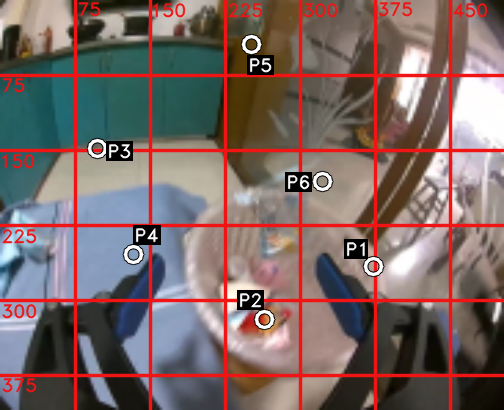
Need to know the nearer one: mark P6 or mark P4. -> Closer: mark P4
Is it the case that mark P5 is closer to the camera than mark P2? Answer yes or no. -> no
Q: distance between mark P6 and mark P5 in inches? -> Around 36.1 inches, point to point.
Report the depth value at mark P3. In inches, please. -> That's 44.7 inches.
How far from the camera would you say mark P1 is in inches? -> Somewhere near 10.5 inches.
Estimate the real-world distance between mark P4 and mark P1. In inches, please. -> Straight line: 14.0 inches.
